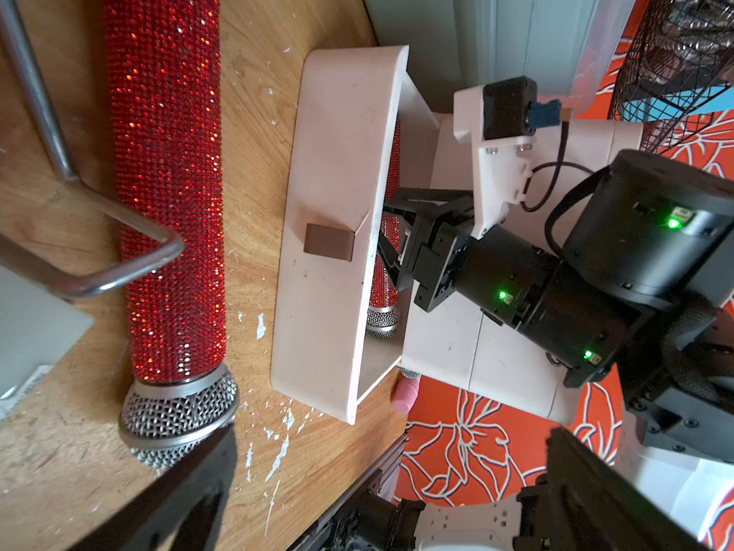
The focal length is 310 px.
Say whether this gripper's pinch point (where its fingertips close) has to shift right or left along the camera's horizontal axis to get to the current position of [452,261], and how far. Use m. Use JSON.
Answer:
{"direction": "right", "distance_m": 0.055}

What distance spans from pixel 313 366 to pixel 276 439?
10.1 cm

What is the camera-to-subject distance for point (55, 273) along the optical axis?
91 mm

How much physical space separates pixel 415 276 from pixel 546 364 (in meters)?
0.151

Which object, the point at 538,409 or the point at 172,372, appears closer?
the point at 172,372

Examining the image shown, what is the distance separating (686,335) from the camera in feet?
0.518

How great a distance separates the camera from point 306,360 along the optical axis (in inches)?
9.78

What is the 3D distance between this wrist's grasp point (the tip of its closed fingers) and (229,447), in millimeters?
48

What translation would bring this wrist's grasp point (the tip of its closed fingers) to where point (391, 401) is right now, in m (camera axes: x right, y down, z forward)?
(0.045, 0.189, 0.530)

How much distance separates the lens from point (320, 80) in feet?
0.730

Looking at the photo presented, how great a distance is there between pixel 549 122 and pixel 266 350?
253 mm

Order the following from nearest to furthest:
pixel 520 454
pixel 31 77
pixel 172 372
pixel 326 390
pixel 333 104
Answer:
pixel 31 77 → pixel 172 372 → pixel 333 104 → pixel 326 390 → pixel 520 454

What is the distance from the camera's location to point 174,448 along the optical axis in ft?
0.487

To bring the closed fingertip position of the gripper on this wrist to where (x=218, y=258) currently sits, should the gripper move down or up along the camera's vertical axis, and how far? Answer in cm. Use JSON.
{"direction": "up", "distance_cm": 5.6}

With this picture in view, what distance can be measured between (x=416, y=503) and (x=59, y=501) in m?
0.509

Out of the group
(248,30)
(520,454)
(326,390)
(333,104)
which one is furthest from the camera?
(520,454)

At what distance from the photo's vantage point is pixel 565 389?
10.29 inches

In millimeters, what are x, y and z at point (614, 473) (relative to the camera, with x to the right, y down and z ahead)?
(57, 42, 68)

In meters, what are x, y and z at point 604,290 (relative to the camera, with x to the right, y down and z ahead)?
(0.134, 0.008, 0.165)

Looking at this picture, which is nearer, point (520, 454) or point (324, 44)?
point (324, 44)

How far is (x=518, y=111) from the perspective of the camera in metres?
0.176

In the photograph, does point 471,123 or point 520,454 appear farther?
point 520,454

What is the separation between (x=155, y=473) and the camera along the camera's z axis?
19.3 cm

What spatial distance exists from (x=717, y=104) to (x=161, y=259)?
54.5 cm

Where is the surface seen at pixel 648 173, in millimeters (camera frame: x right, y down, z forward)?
(138, -47, 141)

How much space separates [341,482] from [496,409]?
48.6 cm

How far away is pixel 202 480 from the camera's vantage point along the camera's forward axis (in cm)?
8.6
